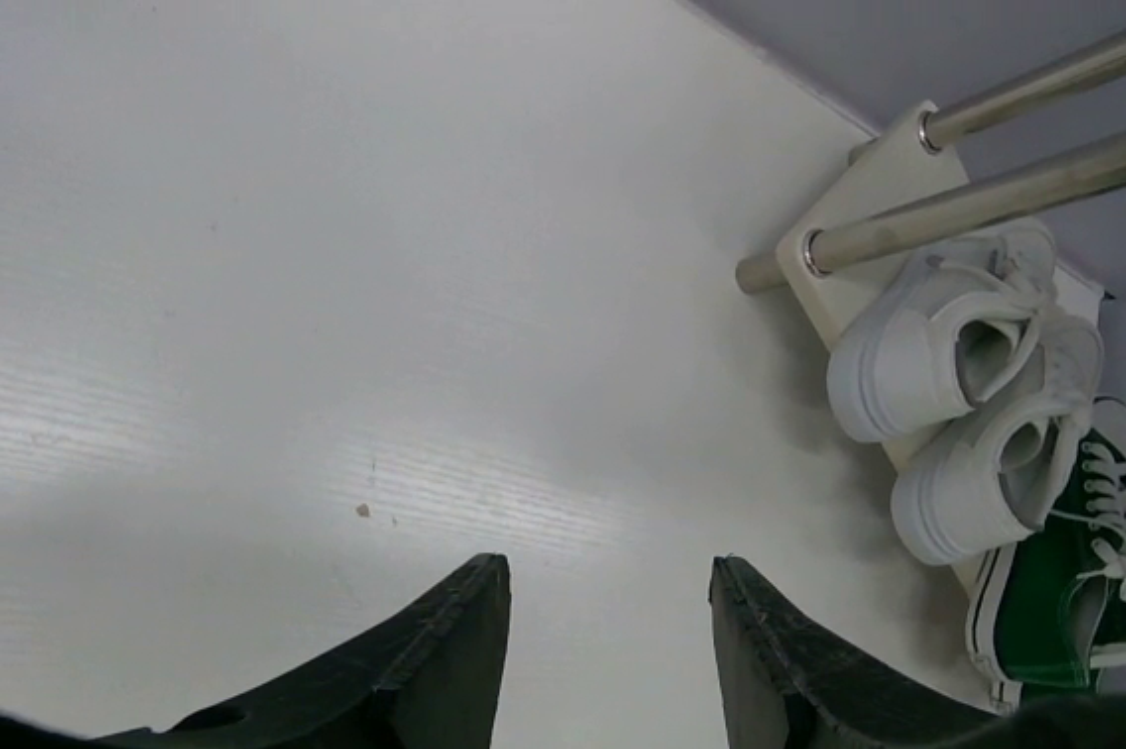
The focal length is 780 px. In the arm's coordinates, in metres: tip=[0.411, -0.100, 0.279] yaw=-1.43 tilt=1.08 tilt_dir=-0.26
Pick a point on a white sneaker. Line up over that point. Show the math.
White sneaker: pixel (944, 337)
Where the gripper would land: (301, 547)
Gap right in the picture ~ 0.307 m
Gap up in the picture ~ 0.113 m
Picture right, in the arm's axes = (cos(yaw), sin(yaw)) = (cos(-1.43), sin(-1.43)) = (0.140, -0.990)
Picture up, in the arm's axes = (-sin(yaw), cos(yaw)) = (0.990, 0.140)
Move = gap right * picture right + gap up * picture up = 0.307 * (0.140, -0.990) + 0.113 * (0.990, 0.140) = (0.155, -0.288) m
Goal = tip + move = (0.411, -0.100) + (0.155, -0.288) = (0.566, -0.388) m
Distance to move = sqrt(0.155**2 + (-0.288)**2) = 0.327 m
Already lined up (within 0.02 m)? 0.327 >= 0.02, so no
